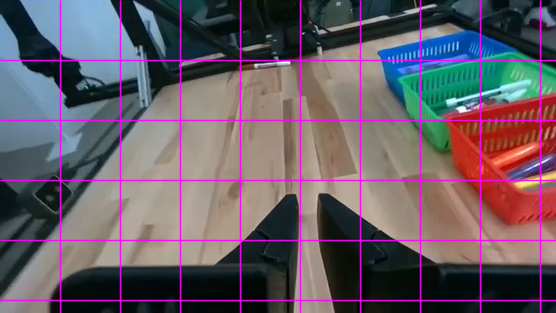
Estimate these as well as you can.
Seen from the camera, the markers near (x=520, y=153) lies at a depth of 28.9 centimeters.
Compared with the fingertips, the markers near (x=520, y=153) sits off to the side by 23.3 centimeters right.
